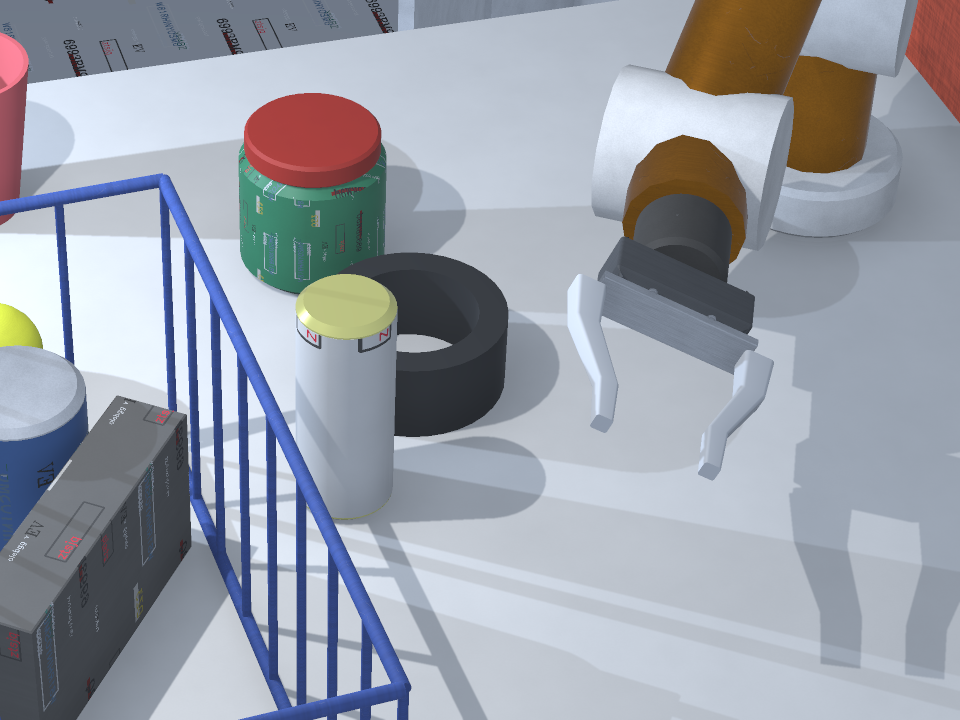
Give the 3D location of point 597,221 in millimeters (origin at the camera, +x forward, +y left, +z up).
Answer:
(1717, -73, 86)

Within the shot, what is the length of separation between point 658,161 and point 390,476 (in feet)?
0.735

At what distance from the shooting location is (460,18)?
2.706 metres

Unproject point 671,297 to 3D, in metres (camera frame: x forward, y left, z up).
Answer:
(1.418, -0.099, 0.032)

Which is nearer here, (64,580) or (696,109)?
(64,580)

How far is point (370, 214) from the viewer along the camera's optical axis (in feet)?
5.327

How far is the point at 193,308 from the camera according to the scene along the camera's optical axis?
1408 mm

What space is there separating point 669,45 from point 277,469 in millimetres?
508

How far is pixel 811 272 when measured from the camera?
1685mm

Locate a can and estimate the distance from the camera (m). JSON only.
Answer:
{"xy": [347, 391], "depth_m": 1.432}

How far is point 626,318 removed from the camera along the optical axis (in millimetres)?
1421

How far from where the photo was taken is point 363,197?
1.610 meters

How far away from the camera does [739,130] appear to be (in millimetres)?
1497

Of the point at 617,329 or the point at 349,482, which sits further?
the point at 617,329

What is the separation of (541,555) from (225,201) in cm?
36.7

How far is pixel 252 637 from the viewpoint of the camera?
4.634ft

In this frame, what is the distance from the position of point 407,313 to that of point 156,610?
26.8cm

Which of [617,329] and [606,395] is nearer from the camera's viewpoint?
[606,395]
